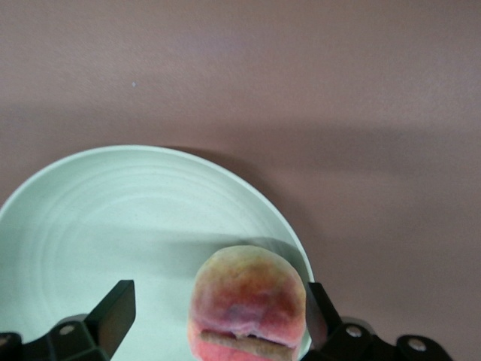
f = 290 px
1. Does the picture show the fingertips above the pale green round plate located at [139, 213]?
No
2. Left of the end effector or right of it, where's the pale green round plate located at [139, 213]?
Left
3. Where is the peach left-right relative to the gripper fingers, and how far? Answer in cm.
Right: 1.4 cm
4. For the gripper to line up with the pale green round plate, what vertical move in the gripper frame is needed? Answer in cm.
Up: 3.2 cm
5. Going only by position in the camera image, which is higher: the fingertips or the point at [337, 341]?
The fingertips
